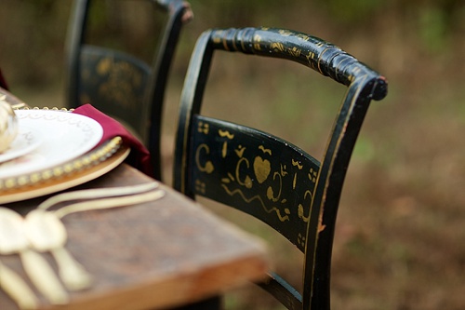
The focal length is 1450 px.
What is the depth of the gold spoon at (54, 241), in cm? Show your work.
Opposite edges: (34, 210), (77, 290)
Actual span across the view ~ 14.2 cm
Span in pixels = sqrt((77 - 34)**2 + (290 - 210)**2) = 91 px
Depth = focal length * actual span / span in pixels = 1450 * 14.2 / 91 = 226.3 cm
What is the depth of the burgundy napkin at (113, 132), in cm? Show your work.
Opposite edges: (72, 111), (149, 158)
Actual span across the view ~ 15.9 cm
Span in pixels = sqrt((149 - 72)**2 + (158 - 111)**2) = 90 px
Depth = focal length * actual span / span in pixels = 1450 * 15.9 / 90 = 256.2 cm
